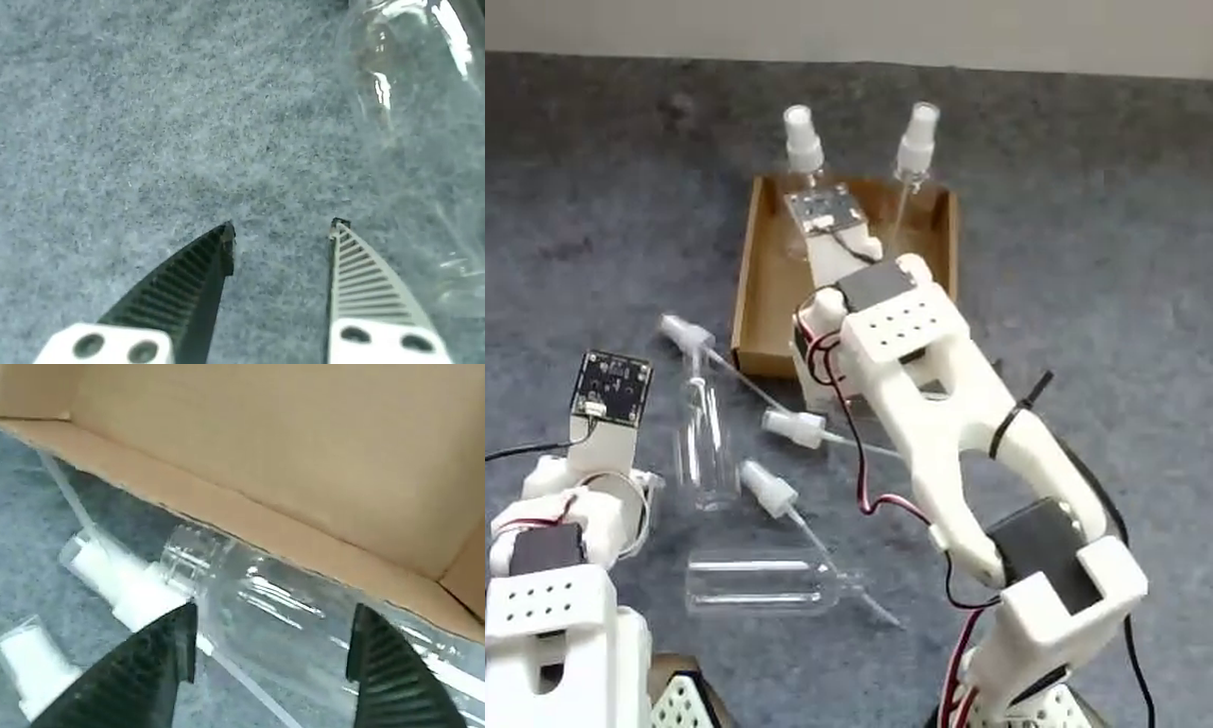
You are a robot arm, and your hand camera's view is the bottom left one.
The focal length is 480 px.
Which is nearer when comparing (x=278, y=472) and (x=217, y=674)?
(x=278, y=472)

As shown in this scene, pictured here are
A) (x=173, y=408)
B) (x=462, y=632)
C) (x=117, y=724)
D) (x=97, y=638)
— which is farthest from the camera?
(x=97, y=638)

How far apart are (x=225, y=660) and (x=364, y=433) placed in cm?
9.3

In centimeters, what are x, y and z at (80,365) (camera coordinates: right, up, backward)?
(-4.9, 5.5, -14.5)

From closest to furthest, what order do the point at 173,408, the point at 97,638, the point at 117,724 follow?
the point at 117,724 < the point at 173,408 < the point at 97,638

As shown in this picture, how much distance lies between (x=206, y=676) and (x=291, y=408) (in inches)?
3.91

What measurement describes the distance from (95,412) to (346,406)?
0.08 m

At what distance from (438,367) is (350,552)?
62 millimetres

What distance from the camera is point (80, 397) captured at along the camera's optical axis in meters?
0.15

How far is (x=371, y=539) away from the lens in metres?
0.16

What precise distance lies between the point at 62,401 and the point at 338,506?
0.303 feet

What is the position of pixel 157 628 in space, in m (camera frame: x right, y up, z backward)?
(-0.020, -0.020, -0.115)

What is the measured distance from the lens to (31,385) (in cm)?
12.3

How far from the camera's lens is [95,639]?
0.576 ft

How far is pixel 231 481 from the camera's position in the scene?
0.512 feet

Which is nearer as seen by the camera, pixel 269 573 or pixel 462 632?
pixel 462 632

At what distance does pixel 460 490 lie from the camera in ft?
0.50

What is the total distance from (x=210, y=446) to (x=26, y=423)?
2.13 inches

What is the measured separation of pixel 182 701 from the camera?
18.1 centimetres

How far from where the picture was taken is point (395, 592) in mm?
132

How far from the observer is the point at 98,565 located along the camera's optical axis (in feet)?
0.50

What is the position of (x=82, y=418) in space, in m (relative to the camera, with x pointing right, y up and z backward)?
(-0.051, 0.041, -0.152)

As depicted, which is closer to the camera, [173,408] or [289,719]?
[173,408]
